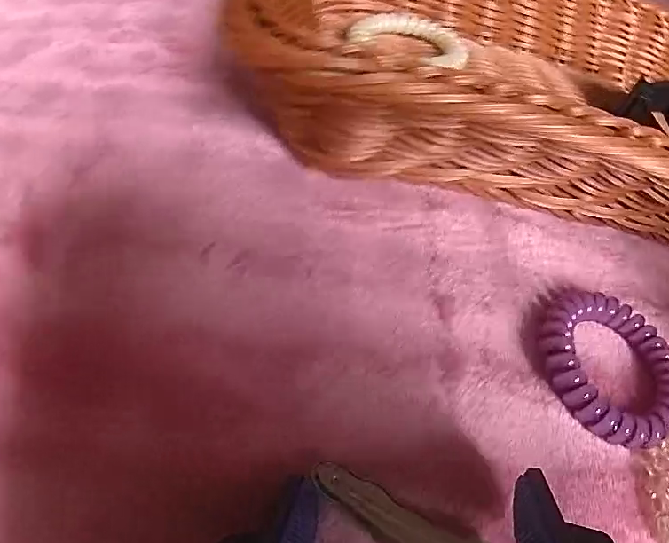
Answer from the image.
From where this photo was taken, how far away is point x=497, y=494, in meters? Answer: 0.121 m
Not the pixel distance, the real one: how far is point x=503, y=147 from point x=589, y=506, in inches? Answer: 4.3 in
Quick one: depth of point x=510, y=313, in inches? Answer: 6.3 in
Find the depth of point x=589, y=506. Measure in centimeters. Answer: 12.2 cm
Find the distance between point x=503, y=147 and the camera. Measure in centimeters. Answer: 16.2 cm
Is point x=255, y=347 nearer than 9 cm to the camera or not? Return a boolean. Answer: false
